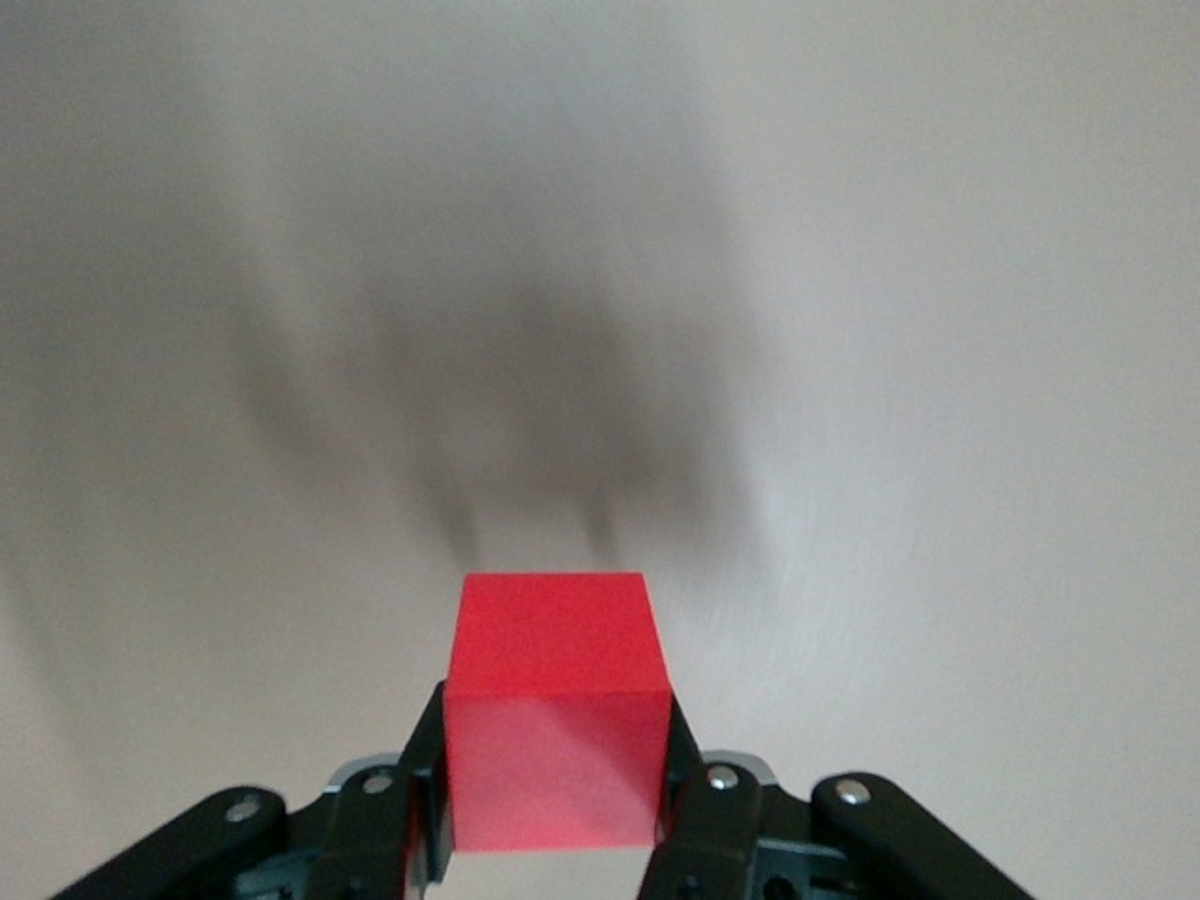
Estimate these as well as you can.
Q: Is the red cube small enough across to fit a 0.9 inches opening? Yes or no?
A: No
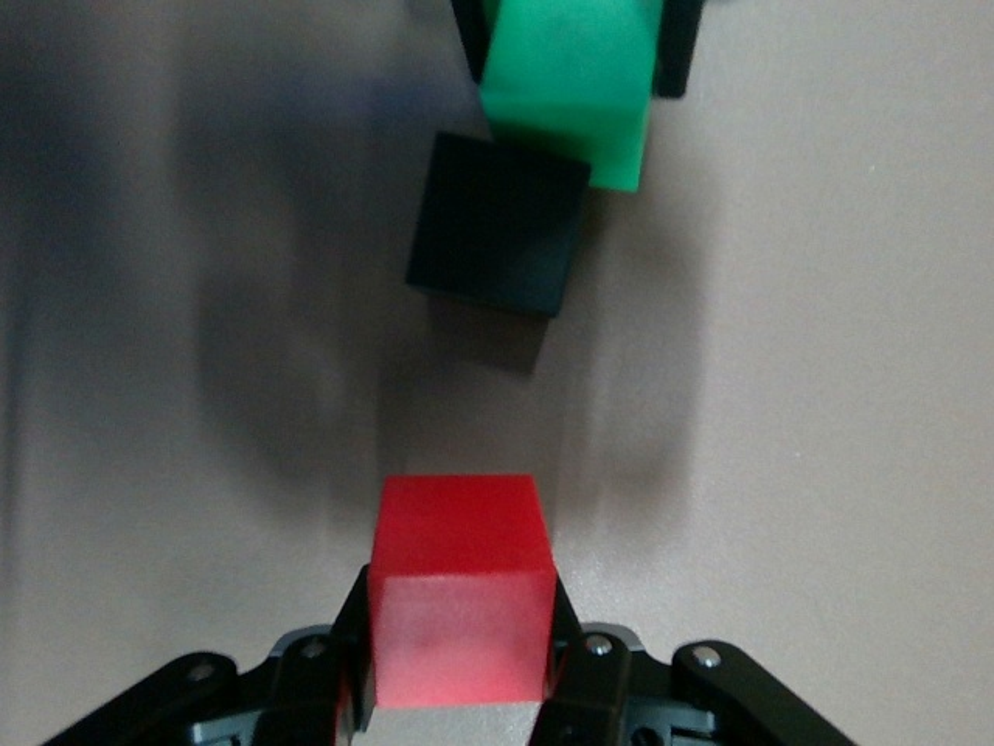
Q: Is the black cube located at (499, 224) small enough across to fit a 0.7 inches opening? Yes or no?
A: No
